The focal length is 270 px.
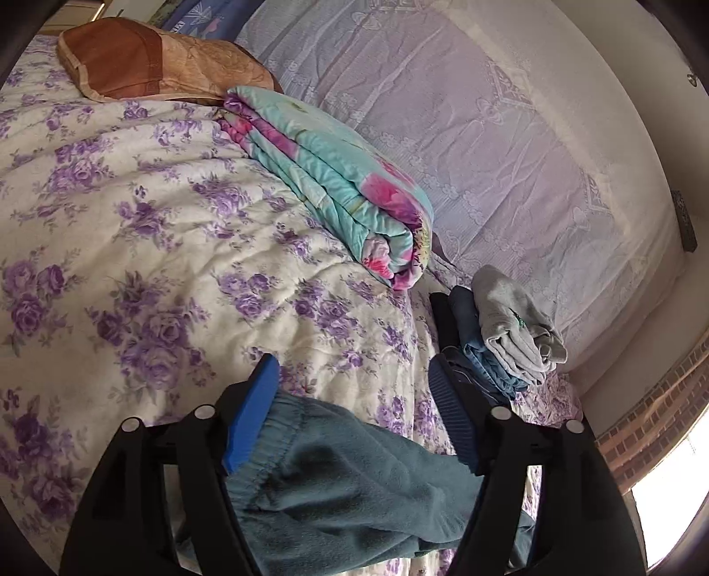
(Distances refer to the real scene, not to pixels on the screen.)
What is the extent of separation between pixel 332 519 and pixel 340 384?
11.1 centimetres

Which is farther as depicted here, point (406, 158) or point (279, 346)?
point (406, 158)

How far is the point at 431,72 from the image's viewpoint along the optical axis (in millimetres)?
545

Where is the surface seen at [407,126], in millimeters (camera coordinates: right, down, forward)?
(151, -451, 641)

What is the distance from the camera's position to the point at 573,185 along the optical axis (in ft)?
1.959

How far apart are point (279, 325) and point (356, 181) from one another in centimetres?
25.4

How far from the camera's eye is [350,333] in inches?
9.78

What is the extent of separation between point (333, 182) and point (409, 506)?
380 millimetres

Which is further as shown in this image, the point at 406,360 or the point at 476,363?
the point at 476,363

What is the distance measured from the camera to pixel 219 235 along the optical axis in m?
0.203

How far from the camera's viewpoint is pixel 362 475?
112 mm

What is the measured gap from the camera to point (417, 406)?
0.884 feet

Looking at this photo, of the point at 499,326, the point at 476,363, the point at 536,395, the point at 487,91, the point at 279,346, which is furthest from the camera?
the point at 536,395

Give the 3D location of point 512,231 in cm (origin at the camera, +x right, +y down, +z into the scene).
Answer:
(47.9, -17.7, 70.1)

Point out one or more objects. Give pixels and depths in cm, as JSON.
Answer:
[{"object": "floral bedspread", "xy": [133, 221], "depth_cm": 13.6}]

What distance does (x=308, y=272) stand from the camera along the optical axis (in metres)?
0.274

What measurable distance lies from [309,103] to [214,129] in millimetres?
481

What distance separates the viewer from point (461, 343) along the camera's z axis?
416 millimetres
